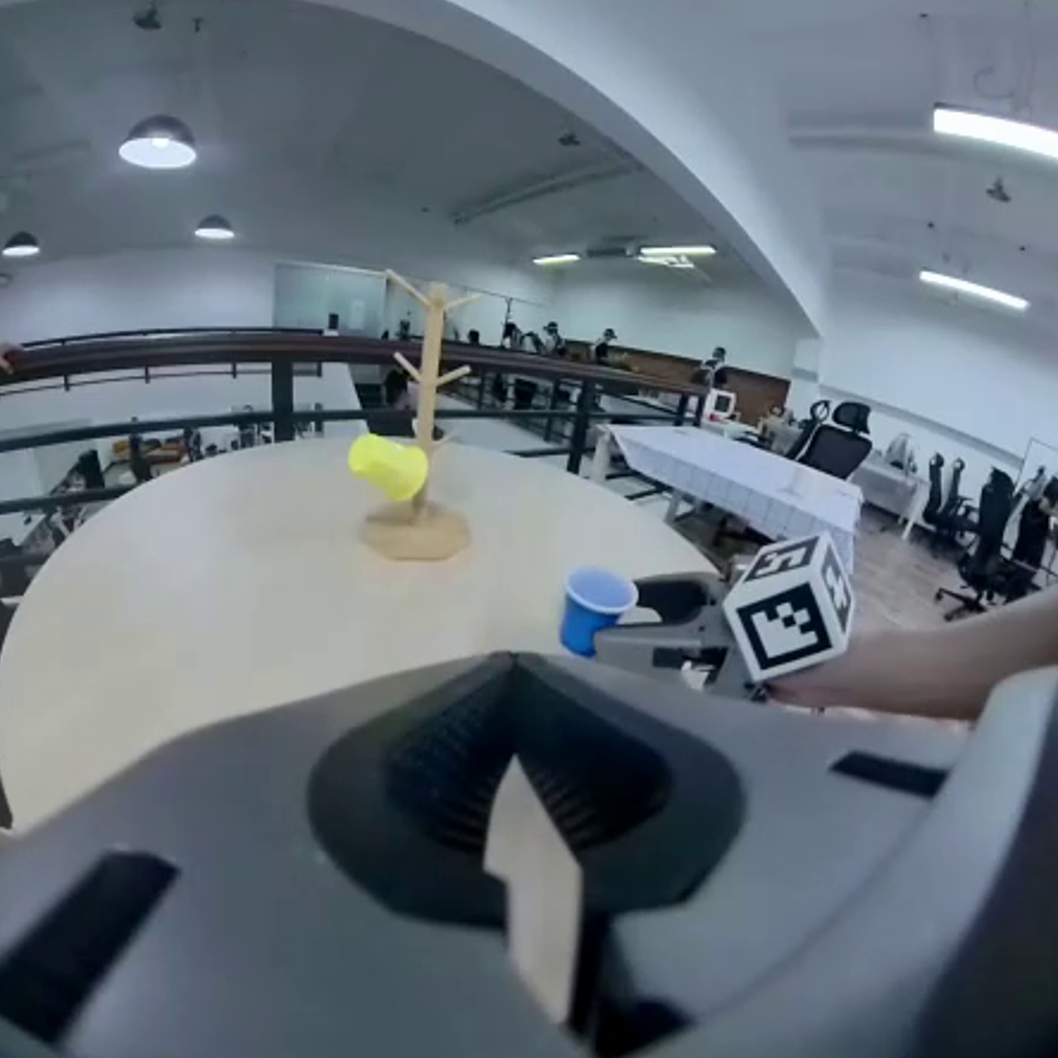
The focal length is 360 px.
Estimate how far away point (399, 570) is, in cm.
42.3
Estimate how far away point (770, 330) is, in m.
4.351
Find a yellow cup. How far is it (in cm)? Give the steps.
Position in the image: (394, 468)
Edges: (348, 456), (426, 479)
Apparent size = √((426 − 348)² + (479 − 456)²) = 81 px
True size ≈ 9.8 cm
Depth = focal length × true size / apparent size = 360 × 9.8 / 81 = 43.6 cm
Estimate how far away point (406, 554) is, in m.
0.449
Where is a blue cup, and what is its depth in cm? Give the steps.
Position in the image: (601, 594)
Edges: (561, 640), (614, 575)
Apparent size = √((614 − 561)² + (640 − 575)²) = 84 px
True size ≈ 8.5 cm
Depth = focal length × true size / apparent size = 360 × 8.5 / 84 = 36.4 cm
